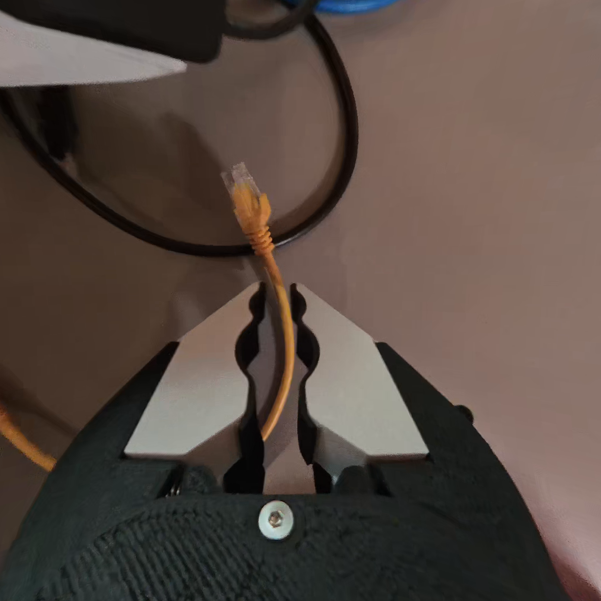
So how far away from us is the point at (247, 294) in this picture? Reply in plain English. Roughly 12.1 centimetres from the viewpoint.
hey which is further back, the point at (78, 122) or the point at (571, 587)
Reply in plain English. It would be the point at (571, 587).
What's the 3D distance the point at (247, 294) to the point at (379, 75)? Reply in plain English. Somewhere around 14.8 centimetres.
